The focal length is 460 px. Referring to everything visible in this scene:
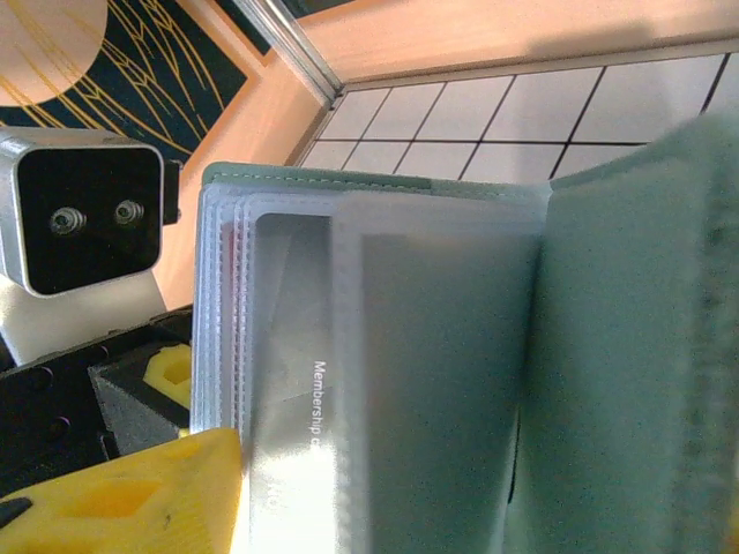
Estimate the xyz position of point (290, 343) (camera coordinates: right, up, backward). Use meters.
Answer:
(-0.014, -0.011, -0.082)

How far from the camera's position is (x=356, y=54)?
70.1 centimetres

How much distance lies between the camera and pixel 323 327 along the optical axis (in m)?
0.08

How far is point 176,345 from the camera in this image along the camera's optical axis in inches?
5.39

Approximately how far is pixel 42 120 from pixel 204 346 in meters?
0.63

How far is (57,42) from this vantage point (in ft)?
1.79

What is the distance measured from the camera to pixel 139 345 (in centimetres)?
14.3

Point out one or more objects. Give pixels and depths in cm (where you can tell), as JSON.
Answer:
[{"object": "holder", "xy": [624, 345]}, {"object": "silvery card", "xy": [289, 392], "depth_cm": 8.4}]

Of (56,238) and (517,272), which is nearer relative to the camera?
(517,272)

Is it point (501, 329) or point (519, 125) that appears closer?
point (501, 329)

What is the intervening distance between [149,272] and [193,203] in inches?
23.03

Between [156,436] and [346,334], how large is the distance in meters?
0.07

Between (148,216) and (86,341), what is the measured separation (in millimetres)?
45

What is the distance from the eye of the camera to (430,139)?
0.56m

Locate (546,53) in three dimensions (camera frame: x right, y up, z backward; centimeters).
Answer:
(20.4, 26.3, -52.1)

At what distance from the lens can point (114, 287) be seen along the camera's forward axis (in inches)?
5.89

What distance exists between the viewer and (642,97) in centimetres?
41.1

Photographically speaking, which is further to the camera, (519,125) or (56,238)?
(519,125)
